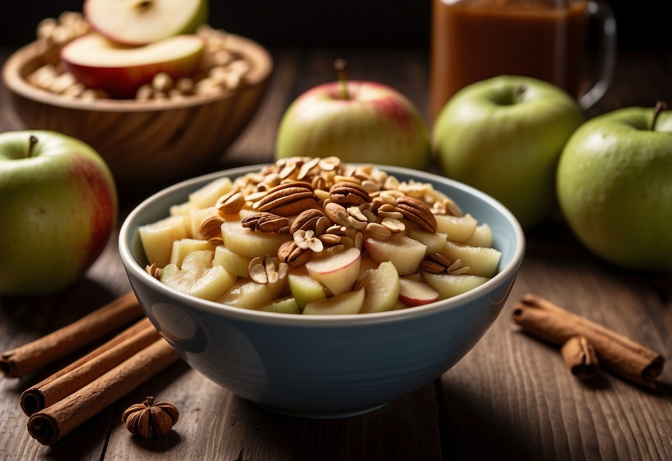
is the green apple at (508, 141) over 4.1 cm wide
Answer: Yes
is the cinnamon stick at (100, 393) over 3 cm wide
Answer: No
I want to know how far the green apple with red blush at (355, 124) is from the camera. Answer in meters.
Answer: 0.590 m
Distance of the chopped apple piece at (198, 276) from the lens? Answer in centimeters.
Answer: 42.0 cm
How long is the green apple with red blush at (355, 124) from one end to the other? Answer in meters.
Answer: 0.081 m
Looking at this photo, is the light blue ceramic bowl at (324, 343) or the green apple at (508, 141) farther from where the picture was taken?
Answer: The green apple
